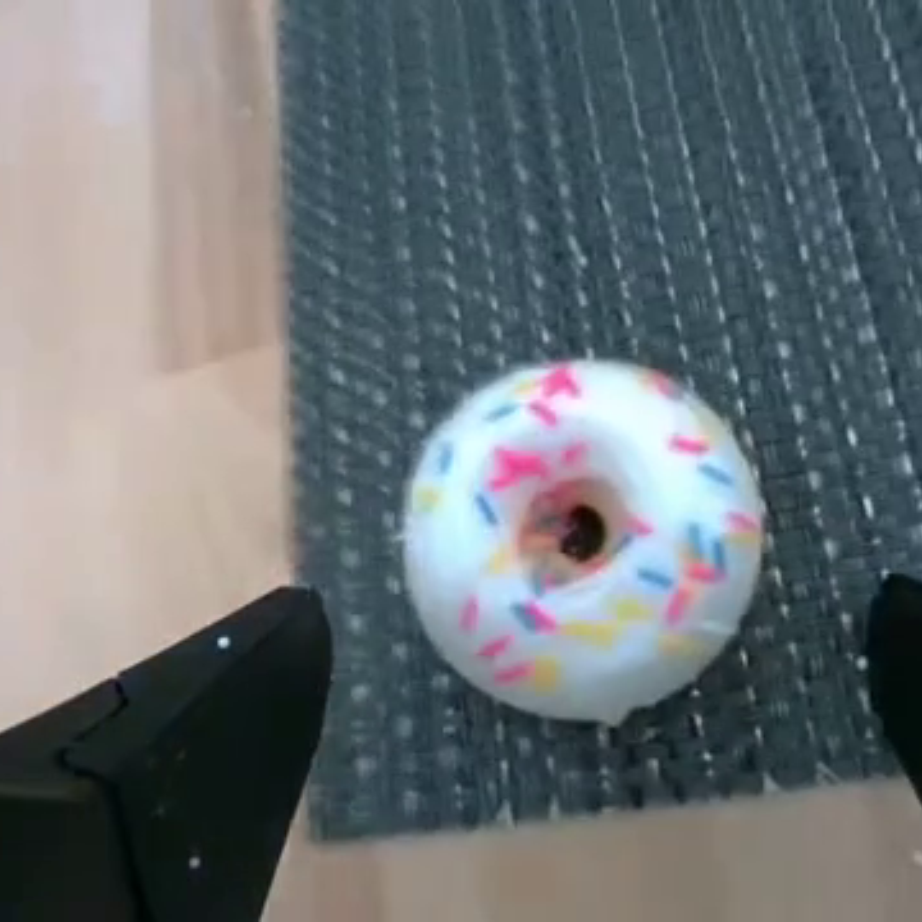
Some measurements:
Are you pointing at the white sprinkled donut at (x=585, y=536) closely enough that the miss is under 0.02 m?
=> yes
